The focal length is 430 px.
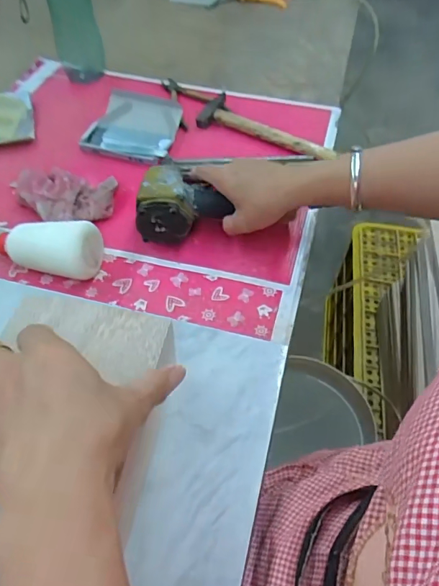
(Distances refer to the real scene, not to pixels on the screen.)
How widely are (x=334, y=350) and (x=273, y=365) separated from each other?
70.4cm

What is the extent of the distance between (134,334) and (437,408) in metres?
0.221

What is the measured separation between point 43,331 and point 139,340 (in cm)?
7.7

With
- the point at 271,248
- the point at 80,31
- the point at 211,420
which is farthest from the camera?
the point at 80,31

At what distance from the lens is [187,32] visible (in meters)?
0.901

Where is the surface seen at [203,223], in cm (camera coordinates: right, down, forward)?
(-2.0, -8.6, 54.2)

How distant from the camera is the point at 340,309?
114.4cm

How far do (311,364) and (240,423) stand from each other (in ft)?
1.422

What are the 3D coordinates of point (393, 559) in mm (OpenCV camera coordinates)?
(73, 112, 177)

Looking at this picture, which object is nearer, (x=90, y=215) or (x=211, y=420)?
(x=211, y=420)

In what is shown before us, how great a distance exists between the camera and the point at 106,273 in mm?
522

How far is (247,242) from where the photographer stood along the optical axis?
0.538 meters

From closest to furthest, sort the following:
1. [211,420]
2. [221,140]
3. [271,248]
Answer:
[211,420] < [271,248] < [221,140]

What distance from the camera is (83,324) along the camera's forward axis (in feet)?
1.150

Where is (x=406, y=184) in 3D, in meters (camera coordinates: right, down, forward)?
(0.166, -0.096, 0.385)

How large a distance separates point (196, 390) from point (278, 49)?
30.67 inches

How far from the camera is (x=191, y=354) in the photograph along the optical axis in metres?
0.438

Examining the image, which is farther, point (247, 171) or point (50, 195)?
point (50, 195)

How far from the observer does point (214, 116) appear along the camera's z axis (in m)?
0.705

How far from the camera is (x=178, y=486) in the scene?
35.2 cm

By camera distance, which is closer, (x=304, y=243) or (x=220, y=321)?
(x=220, y=321)

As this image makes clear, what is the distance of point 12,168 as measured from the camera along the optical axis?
2.110 feet

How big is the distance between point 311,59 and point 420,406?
86.8 centimetres
